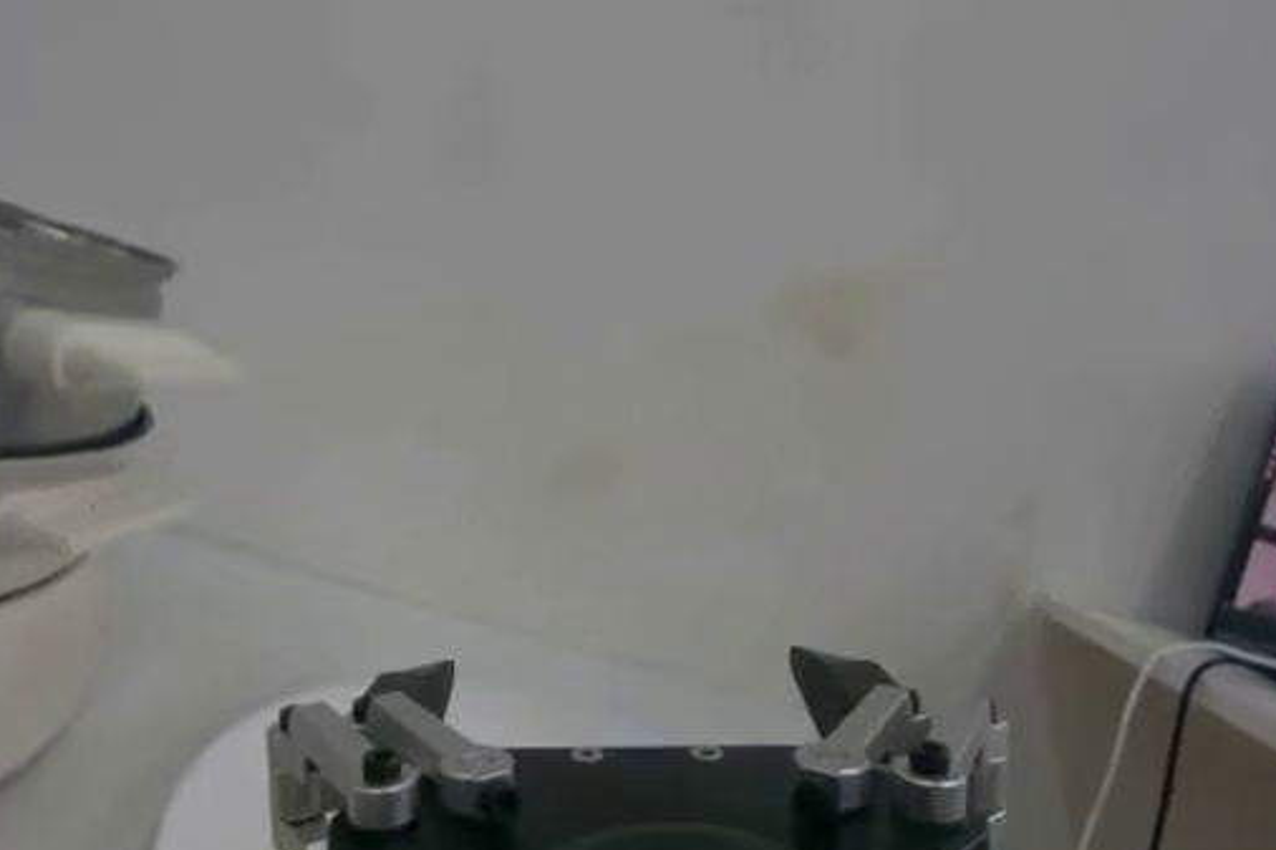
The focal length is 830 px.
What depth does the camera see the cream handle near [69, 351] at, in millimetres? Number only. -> 266
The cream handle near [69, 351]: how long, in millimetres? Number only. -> 88
